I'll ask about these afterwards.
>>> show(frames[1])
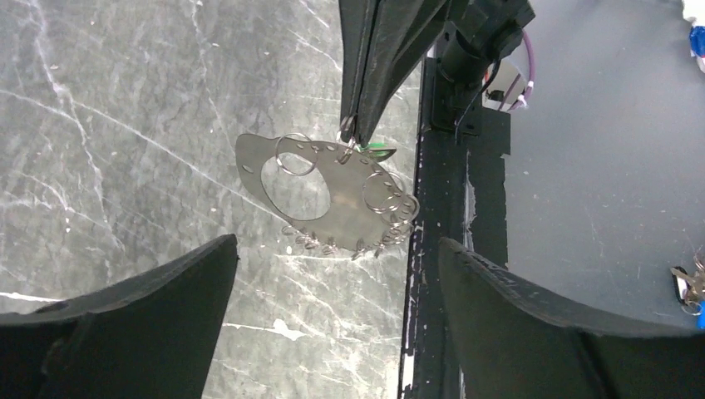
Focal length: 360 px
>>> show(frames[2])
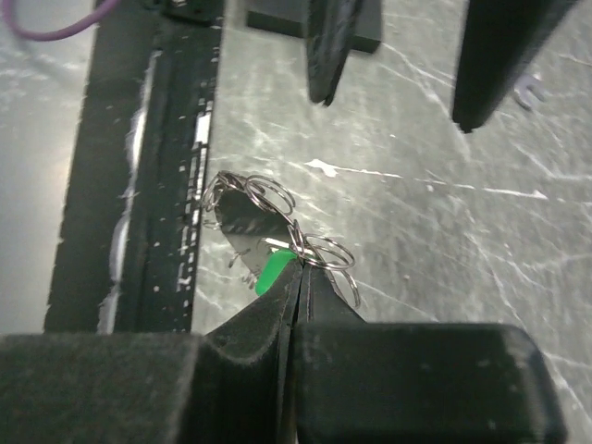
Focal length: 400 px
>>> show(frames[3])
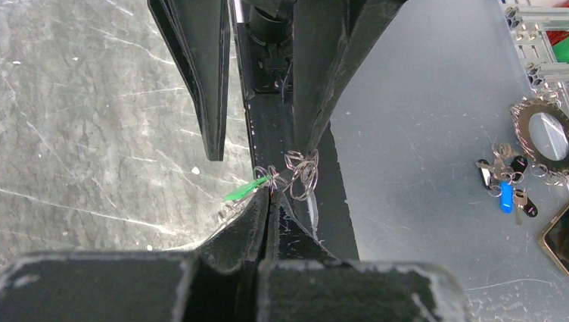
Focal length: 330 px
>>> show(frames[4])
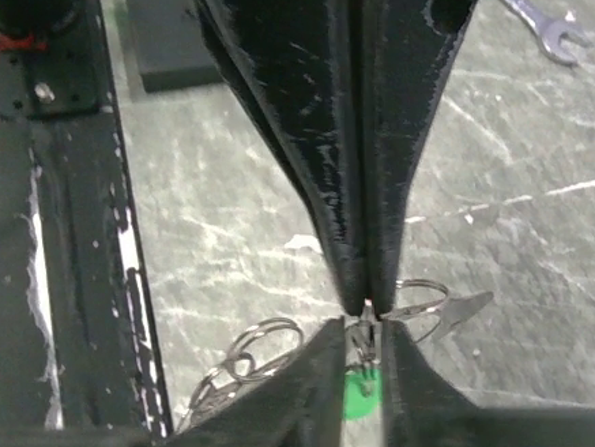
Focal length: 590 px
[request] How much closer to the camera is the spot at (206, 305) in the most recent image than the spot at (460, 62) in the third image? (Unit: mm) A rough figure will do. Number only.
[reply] 111
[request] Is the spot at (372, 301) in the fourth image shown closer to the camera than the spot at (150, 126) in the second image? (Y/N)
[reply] Y
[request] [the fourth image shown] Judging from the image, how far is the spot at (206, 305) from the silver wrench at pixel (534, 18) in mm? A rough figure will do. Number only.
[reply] 413
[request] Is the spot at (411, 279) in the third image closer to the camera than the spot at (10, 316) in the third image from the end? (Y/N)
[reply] Y
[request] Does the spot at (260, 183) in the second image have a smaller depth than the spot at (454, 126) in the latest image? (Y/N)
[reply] Y
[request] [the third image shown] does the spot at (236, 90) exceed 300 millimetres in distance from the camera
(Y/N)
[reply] Y
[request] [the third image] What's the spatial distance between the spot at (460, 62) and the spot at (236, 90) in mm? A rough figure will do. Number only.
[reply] 385
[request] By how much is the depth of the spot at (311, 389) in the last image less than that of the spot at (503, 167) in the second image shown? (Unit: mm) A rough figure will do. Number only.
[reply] 402
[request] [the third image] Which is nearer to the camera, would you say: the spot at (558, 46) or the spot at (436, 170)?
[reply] spot at (436, 170)
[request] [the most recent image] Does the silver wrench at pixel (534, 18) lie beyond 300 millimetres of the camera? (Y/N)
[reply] Y
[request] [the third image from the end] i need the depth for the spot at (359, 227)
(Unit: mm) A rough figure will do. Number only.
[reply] 437
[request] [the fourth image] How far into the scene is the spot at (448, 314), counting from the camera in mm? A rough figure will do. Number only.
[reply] 442
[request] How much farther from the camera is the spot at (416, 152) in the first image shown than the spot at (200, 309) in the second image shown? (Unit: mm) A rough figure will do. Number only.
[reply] 76
